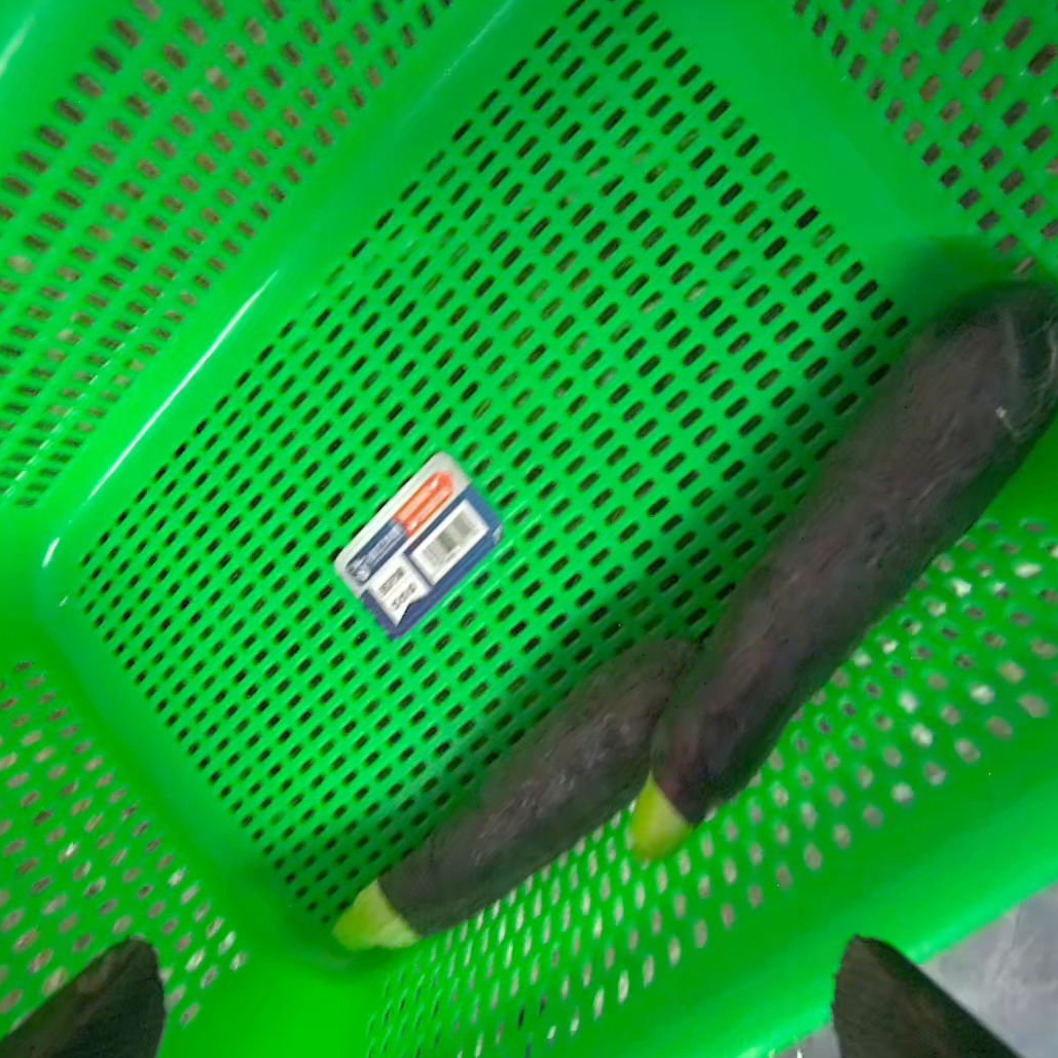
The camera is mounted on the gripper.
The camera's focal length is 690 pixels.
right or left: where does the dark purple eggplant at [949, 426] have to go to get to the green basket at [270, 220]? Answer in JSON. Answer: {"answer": "left"}
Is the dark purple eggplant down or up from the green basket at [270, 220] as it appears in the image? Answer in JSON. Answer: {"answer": "down"}
